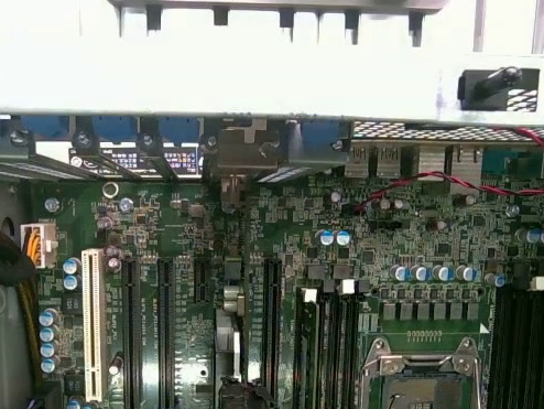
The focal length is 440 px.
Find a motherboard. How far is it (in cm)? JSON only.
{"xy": [352, 311], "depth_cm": 25.6}
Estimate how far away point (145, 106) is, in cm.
9.6
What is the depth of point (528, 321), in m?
0.264
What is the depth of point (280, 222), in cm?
25.2
